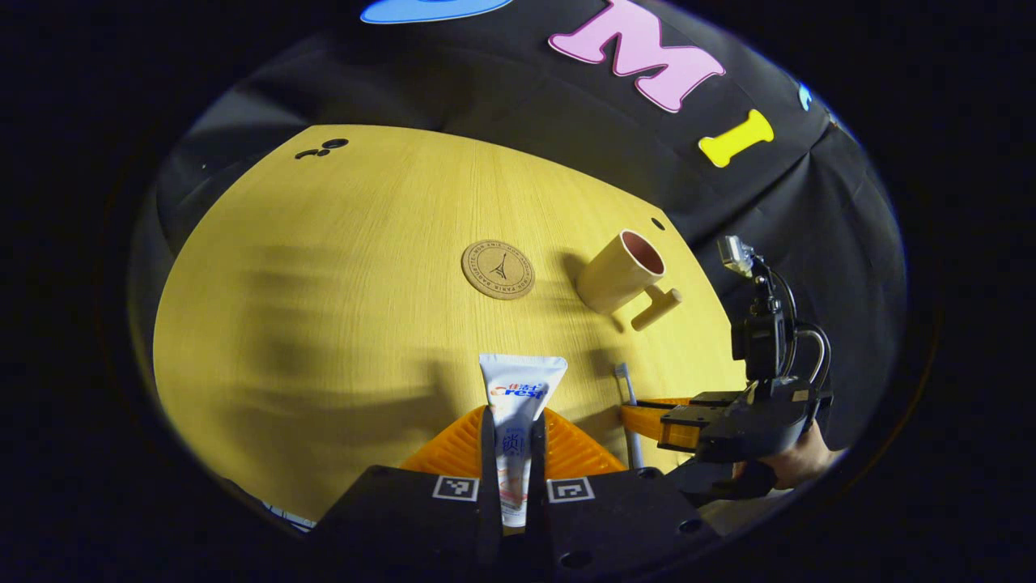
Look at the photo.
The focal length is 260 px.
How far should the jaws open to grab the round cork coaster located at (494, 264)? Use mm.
97 mm

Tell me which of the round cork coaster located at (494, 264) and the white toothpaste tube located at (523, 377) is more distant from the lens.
The round cork coaster

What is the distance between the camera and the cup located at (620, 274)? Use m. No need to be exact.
0.28 m

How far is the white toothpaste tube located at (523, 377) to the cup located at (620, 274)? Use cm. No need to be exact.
21 cm

